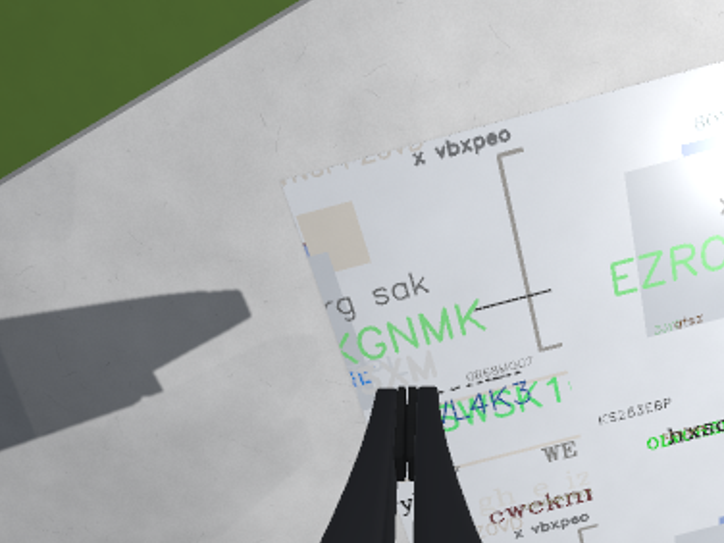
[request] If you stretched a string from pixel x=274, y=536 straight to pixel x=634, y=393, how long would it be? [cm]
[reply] 17.6 centimetres
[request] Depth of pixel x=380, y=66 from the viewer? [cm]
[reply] 21.9 centimetres
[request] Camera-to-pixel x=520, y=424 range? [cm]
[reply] 25.6 centimetres
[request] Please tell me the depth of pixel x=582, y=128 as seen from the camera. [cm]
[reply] 21.9 centimetres
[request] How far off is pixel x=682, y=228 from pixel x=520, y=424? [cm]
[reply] 10.6 centimetres
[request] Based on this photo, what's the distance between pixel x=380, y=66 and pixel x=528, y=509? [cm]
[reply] 20.0 centimetres
